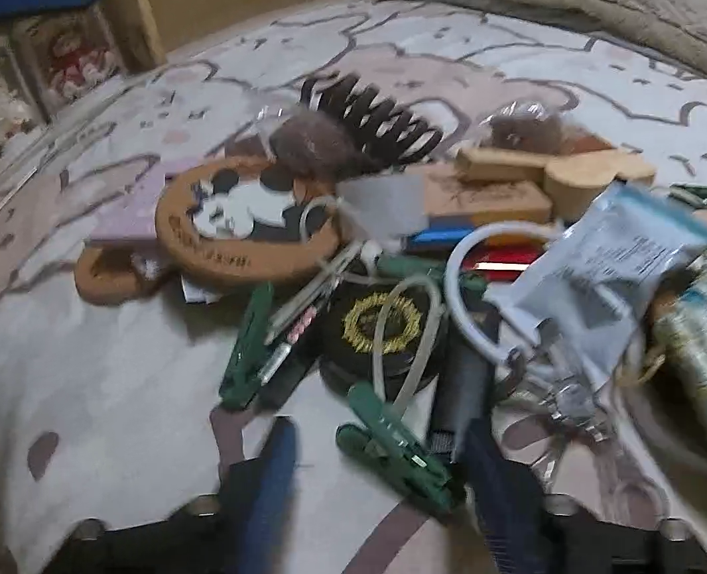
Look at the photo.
- Give me the depth of the green clip located at (398, 460).
- 12.0 cm
- Is the point at (698, 177) less than 12 cm from the camera?
- Nope
- In terms of distance from the camera, does the point at (504, 503) exceed the point at (589, 69)?
- Nope
- Looking at this photo, what's the depth of the point at (149, 34)?
- 50.7 cm
- What's the distance to the point at (217, 514) from the camera position?
- 7.3 cm
- Depth reading at the point at (81, 386)?
- 17.4 cm
